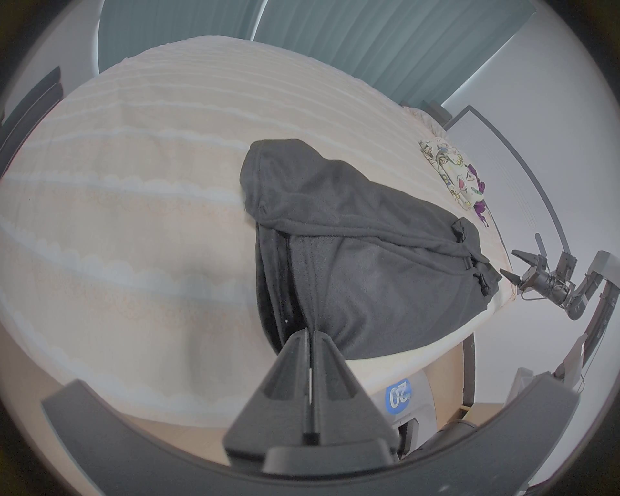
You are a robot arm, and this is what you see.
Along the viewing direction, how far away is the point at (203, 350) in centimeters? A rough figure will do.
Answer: ~8cm
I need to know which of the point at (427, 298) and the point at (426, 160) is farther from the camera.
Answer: The point at (426, 160)
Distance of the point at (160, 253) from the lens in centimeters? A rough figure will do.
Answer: ~9cm
